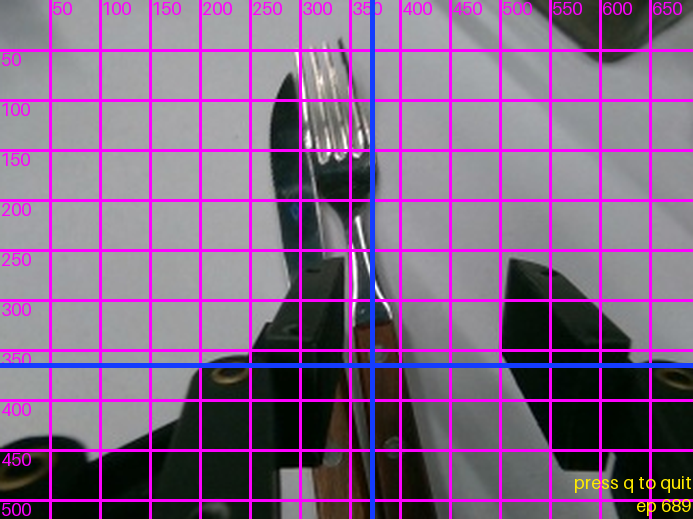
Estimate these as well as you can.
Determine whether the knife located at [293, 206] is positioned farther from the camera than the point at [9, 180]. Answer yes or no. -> No
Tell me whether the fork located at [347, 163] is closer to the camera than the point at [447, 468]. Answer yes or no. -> No
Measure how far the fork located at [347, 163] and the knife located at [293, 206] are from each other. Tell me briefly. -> Around 2.6 cm.
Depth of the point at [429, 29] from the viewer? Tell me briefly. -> 19.4 cm.
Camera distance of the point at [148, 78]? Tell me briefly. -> Approximately 20.6 cm.
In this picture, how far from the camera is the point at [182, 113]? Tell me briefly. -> The depth is 19.7 cm.
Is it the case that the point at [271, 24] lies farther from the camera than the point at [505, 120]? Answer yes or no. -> Yes
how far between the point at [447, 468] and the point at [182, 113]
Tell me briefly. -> It's about 16.6 cm.
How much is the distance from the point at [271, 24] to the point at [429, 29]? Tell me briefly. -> approx 6.9 cm
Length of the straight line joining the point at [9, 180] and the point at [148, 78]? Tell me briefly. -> About 6.8 cm.
